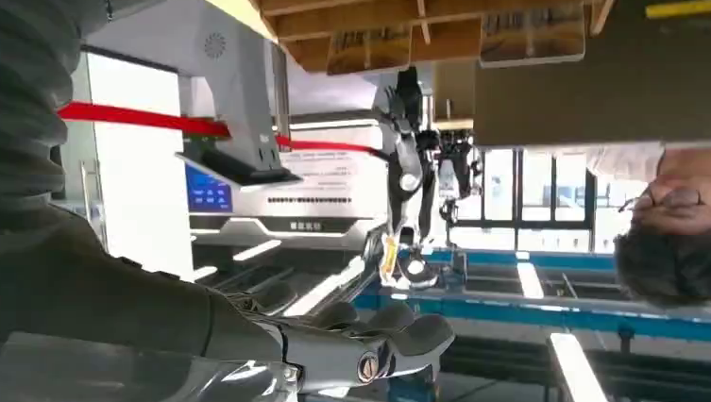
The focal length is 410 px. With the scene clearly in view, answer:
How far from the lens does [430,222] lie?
2.208 metres

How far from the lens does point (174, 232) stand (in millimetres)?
3680

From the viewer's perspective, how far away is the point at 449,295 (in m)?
4.354

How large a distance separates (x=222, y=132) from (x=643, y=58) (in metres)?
1.425

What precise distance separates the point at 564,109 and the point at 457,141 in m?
4.044

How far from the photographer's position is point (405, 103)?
212.4cm

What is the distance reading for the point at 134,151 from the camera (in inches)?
128.54

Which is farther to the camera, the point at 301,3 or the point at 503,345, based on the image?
the point at 503,345

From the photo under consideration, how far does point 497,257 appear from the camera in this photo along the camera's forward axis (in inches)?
212.87

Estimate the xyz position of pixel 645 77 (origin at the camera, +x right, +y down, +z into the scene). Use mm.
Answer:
(222, -94, 320)

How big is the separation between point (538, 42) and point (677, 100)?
0.512 feet

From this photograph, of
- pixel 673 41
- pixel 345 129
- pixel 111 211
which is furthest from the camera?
pixel 345 129

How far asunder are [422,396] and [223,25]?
7.009ft

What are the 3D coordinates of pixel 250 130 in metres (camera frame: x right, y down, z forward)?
(-0.389, -0.260, 1.503)

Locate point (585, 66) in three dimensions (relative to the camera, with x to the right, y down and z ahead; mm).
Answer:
(185, -108, 334)

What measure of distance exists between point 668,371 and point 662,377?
110mm

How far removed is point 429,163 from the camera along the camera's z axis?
2168mm

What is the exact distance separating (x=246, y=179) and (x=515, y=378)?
2.916 m

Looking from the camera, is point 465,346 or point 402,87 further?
point 465,346

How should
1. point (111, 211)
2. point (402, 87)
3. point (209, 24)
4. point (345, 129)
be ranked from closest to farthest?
point (209, 24) < point (402, 87) < point (111, 211) < point (345, 129)

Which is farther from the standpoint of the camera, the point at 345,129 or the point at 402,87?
the point at 345,129

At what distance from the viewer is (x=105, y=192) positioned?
3.010 metres

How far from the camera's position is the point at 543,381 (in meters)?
3.181
